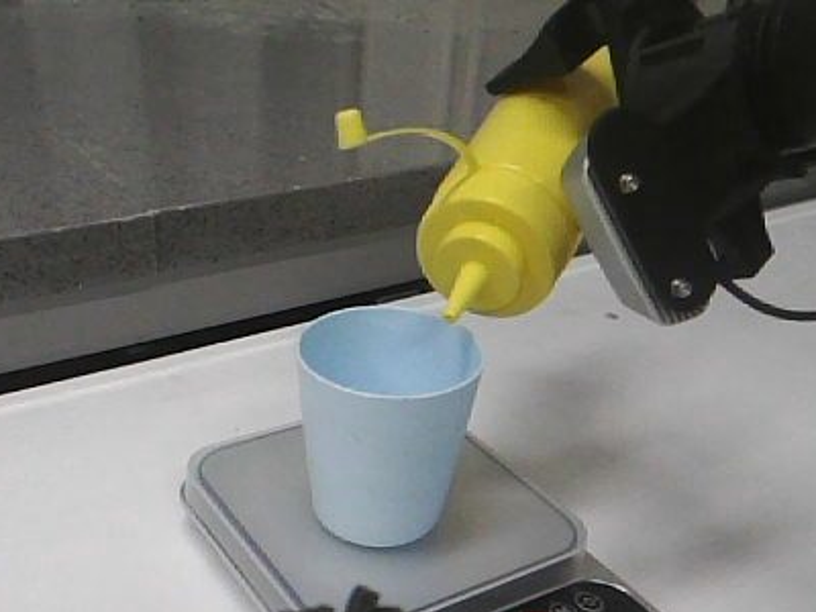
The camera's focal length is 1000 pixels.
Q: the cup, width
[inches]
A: It's about 2.6 inches across.
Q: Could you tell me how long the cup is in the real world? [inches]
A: around 4.1 inches
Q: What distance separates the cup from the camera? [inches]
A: Looks like 14.8 inches.
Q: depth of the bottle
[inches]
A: Looks like 14.9 inches.
